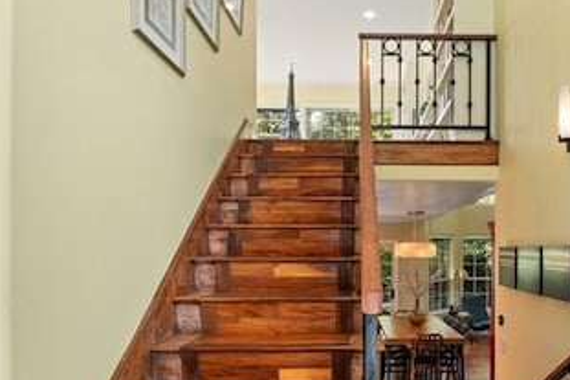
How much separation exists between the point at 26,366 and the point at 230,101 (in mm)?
3006

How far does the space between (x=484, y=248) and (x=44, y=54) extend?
11055mm

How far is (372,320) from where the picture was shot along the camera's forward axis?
1545 mm

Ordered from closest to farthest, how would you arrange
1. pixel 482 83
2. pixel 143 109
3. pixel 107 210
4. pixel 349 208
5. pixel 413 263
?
pixel 107 210
pixel 143 109
pixel 349 208
pixel 482 83
pixel 413 263

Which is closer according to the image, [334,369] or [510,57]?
[334,369]

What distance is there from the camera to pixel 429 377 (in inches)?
252

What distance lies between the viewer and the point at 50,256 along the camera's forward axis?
1812 mm

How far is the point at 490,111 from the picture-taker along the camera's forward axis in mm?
4210

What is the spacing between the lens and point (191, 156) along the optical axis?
341cm

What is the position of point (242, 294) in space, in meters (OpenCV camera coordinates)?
(-0.22, 0.57, 3.04)

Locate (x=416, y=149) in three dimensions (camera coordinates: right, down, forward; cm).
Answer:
(98, -29, 407)

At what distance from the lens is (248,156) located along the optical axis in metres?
4.40

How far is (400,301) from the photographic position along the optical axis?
10909mm

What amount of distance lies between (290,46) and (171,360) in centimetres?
747

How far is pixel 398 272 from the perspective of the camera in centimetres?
1090

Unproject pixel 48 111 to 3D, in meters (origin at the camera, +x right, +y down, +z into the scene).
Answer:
(-0.69, -0.22, 1.86)

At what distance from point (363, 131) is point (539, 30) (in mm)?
1282

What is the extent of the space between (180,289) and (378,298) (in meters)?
1.70

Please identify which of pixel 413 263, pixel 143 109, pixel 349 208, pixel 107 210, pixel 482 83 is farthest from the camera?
pixel 413 263

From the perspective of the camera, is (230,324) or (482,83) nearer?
(230,324)

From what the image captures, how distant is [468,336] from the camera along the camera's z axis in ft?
29.8

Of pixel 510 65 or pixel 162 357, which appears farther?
pixel 510 65

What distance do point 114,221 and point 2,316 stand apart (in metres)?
0.81
